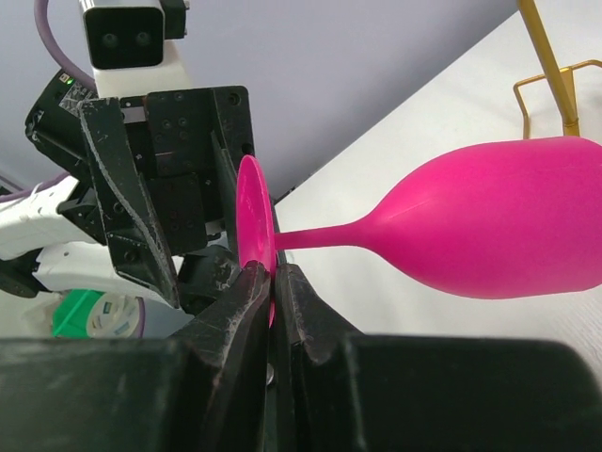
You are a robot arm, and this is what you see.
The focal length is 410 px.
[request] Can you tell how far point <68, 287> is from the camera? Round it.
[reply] About 51 centimeters.
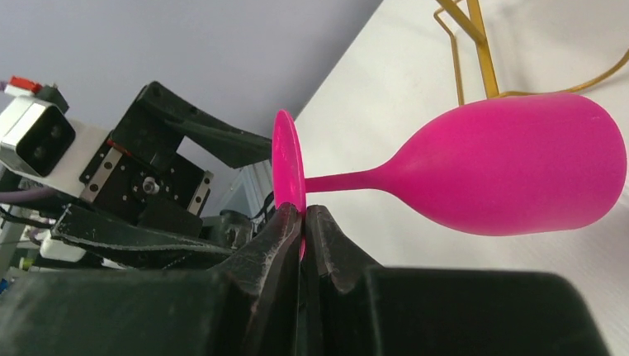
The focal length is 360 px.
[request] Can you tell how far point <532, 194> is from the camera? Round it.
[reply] About 16 centimeters.
